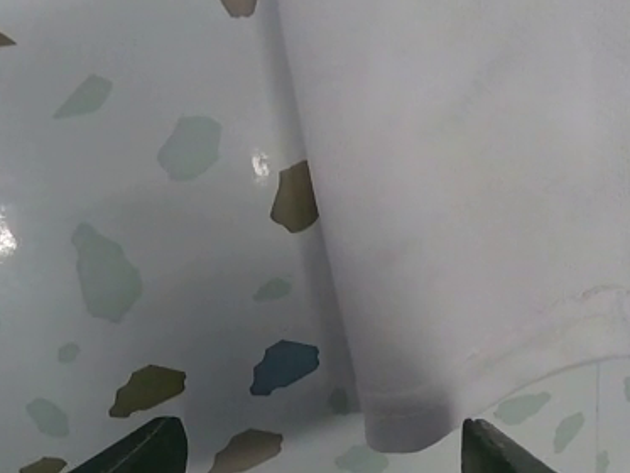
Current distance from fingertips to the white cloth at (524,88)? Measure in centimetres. 8.8 cm.
